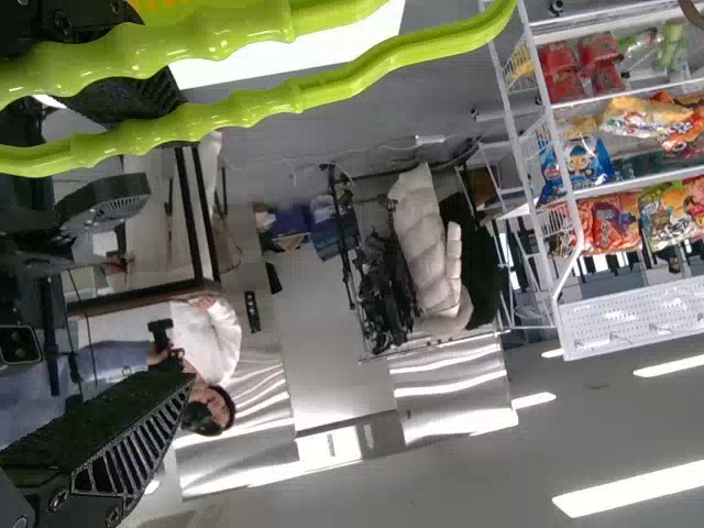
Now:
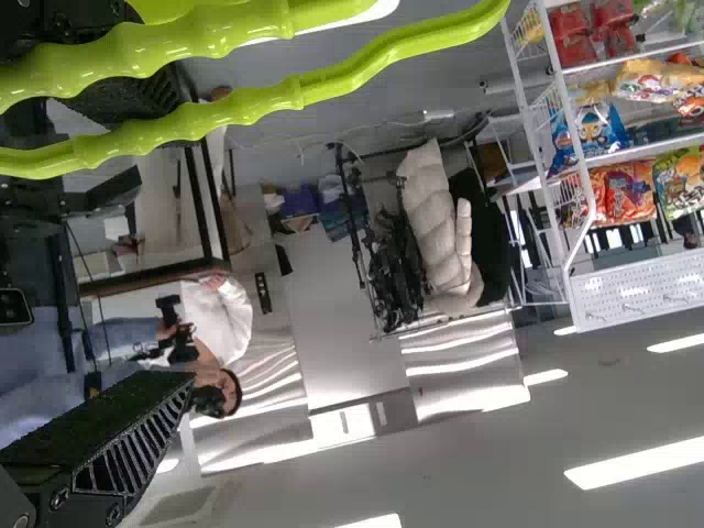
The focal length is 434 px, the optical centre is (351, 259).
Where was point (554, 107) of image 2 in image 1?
[544, 139]
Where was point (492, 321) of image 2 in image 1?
[481, 343]
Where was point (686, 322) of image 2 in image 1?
[671, 347]
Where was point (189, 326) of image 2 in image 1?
[180, 351]
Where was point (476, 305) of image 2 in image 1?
[466, 328]
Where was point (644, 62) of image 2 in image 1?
[629, 99]
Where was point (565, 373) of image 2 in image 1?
[553, 396]
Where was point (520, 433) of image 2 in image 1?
[508, 458]
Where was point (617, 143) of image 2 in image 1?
[604, 175]
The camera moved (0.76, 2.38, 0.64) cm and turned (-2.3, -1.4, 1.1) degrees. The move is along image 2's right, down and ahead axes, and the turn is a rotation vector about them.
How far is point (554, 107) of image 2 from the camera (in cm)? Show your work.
Match in image 1: (544, 139)
Lens distortion: small
Corrected for the turn = (544, 139) rotated by (2.3, 1.4, -1.1) degrees = (557, 115)
Shift in y = 115 − 107 = 8 px, too small to triangulate
Depth ≈ 139.9 cm
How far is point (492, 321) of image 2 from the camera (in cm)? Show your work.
Match in image 1: (481, 343)
Lens distortion: small
Corrected for the turn = (481, 343) rotated by (2.3, 1.4, -1.1) degrees = (493, 323)
Shift in y = 323 − 321 = 2 px, too small to triangulate
Depth ≈ 376.5 cm
